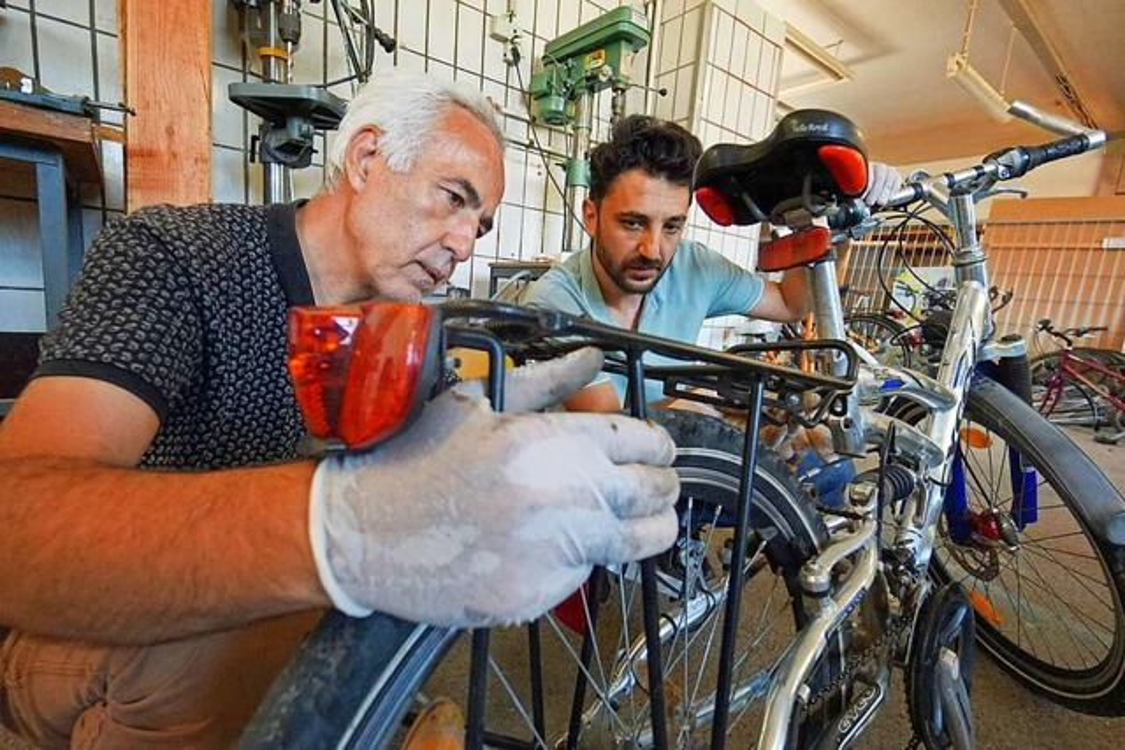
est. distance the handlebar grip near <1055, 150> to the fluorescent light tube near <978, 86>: 305.7 centimeters.
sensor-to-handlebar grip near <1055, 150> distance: 96.0 centimeters.
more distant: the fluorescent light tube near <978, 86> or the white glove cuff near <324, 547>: The fluorescent light tube.
